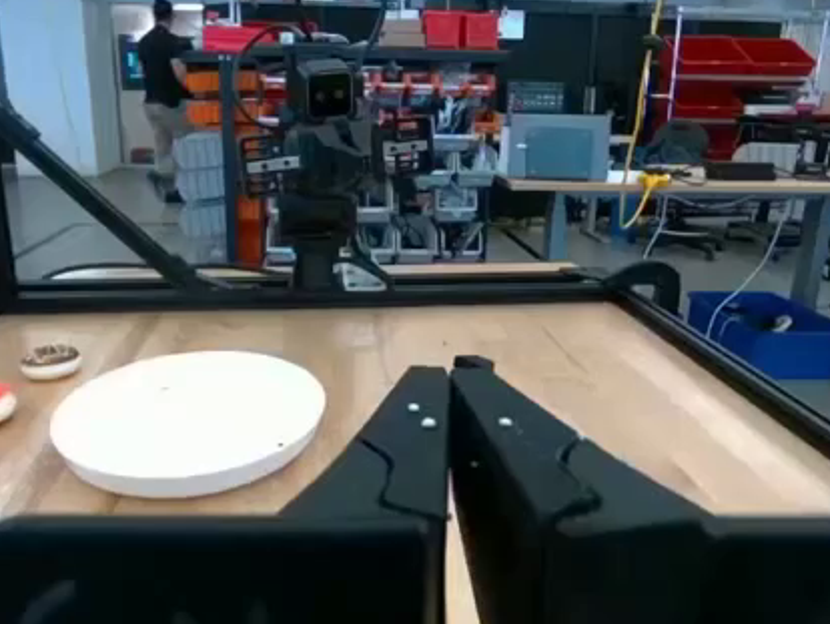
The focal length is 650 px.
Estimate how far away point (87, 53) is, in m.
4.392
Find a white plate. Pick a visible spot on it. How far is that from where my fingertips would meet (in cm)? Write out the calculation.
Where the fingertips would meet: at (443, 379), depth ≈ 10.9 cm
White plate: at (189, 424), depth ≈ 48.3 cm
Forward = object depth − fingertip depth = 48.3 − 10.9 = 37.4 cm
Right of the fingertips ≈ -15.3 cm
Down from the fingertips ≈ 9.8 cm
Total distance = √(forward² + right² + down²) = √(37.4² + (-15.3)² + 9.8²) = 41.6 cm
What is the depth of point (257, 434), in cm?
46.1
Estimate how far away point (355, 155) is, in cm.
56.2
